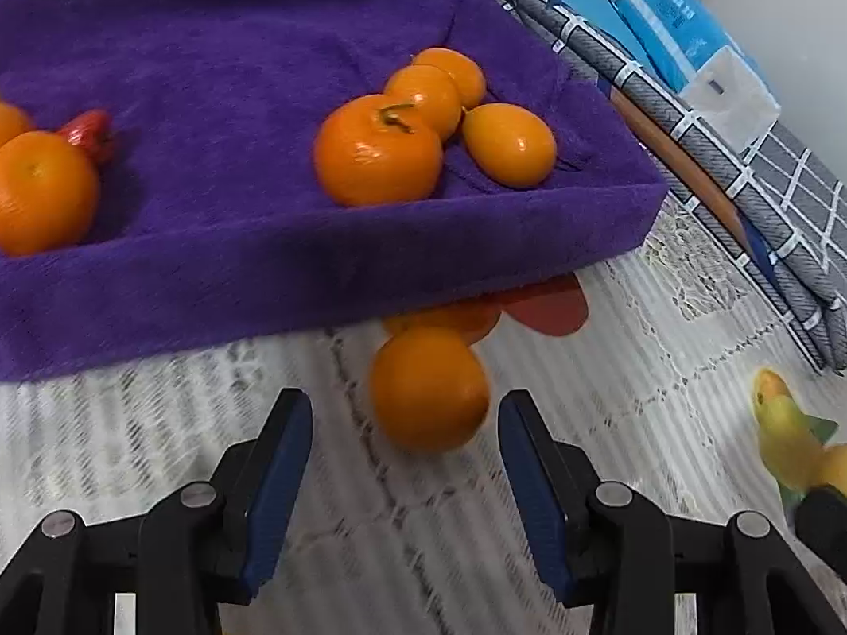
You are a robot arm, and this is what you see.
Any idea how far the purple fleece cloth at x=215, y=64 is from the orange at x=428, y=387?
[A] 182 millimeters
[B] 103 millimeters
[A] 182 millimeters
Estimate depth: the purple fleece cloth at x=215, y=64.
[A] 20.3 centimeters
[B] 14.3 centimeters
[A] 20.3 centimeters
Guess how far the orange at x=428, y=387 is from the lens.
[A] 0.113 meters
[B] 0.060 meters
[A] 0.113 meters
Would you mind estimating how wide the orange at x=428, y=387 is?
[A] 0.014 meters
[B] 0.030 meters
[B] 0.030 meters
